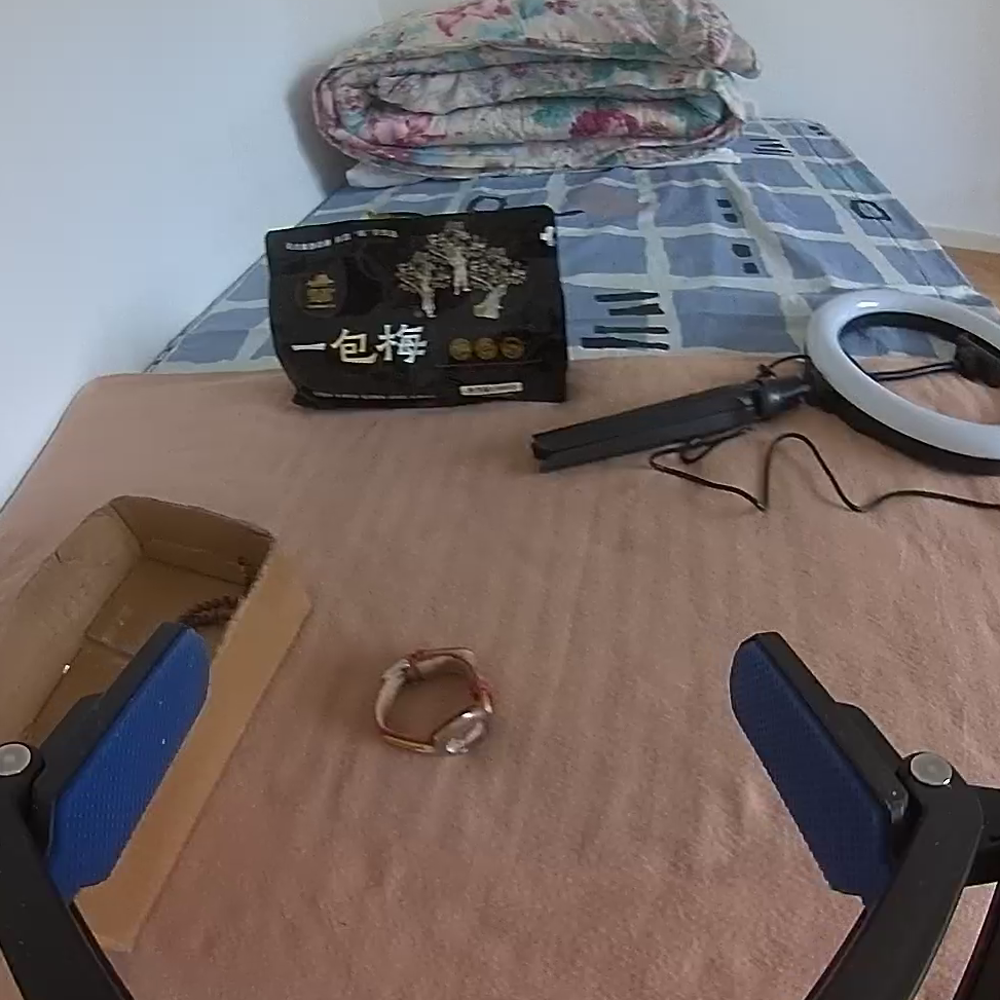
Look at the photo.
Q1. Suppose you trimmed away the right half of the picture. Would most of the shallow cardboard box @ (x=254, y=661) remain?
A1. Yes

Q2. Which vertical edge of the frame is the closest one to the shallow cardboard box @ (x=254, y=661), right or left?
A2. Left

